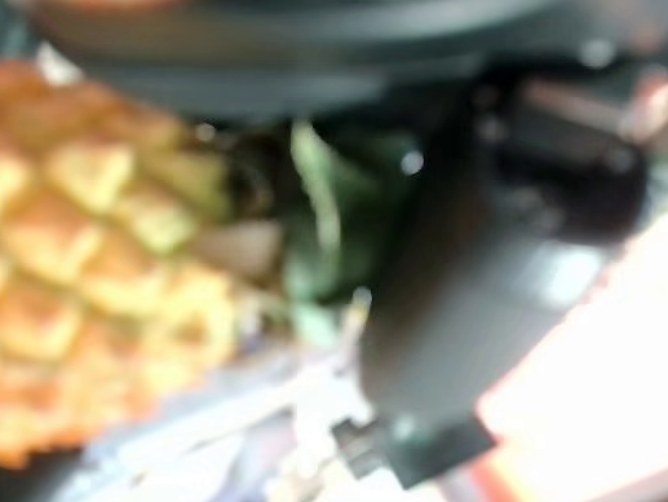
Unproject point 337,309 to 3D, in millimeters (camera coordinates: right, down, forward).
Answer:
(1, 16, 107)

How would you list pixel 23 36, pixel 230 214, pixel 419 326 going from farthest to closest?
1. pixel 23 36
2. pixel 230 214
3. pixel 419 326

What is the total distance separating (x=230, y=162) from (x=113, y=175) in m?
0.02

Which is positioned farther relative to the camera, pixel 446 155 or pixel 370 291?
pixel 370 291

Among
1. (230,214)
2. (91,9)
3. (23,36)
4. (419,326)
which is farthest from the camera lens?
(23,36)

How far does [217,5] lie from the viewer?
1.77 inches

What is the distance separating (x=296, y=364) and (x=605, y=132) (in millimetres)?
93

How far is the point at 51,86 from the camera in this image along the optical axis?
0.09 metres

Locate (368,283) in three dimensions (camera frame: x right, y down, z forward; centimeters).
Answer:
(0.8, 0.8, 9.0)

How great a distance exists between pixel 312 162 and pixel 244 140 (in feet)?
0.08

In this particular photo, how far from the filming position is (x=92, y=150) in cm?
8.5

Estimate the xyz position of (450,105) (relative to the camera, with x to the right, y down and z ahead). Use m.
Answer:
(0.016, -0.020, 0.054)

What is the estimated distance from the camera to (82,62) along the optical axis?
0.180ft

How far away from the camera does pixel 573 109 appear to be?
0.163 feet

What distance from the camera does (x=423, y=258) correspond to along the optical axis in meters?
0.06

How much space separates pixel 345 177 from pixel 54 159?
6.0 centimetres

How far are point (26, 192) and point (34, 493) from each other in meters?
0.11

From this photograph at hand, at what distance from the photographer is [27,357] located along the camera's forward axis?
0.283 ft

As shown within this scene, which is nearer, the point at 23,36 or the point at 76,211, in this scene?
the point at 76,211

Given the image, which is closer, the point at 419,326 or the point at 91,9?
the point at 91,9

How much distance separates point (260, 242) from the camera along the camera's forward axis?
9.6 centimetres

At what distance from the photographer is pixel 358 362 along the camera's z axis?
8.5 cm
